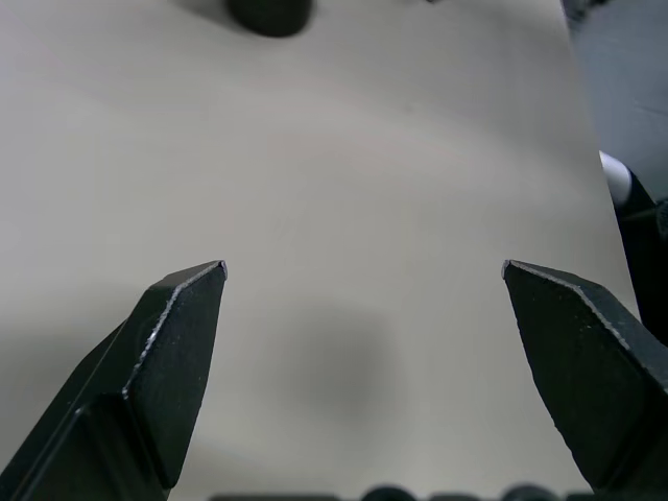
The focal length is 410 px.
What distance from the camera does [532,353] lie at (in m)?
0.09

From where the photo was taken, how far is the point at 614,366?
0.06m

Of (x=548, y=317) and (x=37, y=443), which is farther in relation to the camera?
(x=548, y=317)

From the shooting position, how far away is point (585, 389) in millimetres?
70

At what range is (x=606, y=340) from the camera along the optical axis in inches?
2.55

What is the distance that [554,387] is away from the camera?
0.08m

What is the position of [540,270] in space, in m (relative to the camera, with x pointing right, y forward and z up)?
(0.044, 0.086, -0.005)

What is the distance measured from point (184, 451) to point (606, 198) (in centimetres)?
24.6

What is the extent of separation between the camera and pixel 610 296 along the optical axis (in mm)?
71

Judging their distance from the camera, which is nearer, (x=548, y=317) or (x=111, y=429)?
(x=111, y=429)

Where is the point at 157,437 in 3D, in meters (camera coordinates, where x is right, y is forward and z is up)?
(-0.027, 0.064, -0.029)

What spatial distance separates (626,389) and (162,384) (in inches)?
2.82

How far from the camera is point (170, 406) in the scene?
0.07m

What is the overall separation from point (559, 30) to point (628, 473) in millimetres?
326

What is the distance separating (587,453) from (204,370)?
0.07 metres

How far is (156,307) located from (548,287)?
73mm

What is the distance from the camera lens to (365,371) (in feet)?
0.42

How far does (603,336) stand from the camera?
65 mm

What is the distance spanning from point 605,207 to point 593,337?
19.3cm

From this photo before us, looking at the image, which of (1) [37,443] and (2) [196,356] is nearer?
(1) [37,443]

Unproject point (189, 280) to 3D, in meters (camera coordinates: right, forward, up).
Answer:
(-0.027, 0.079, -0.006)
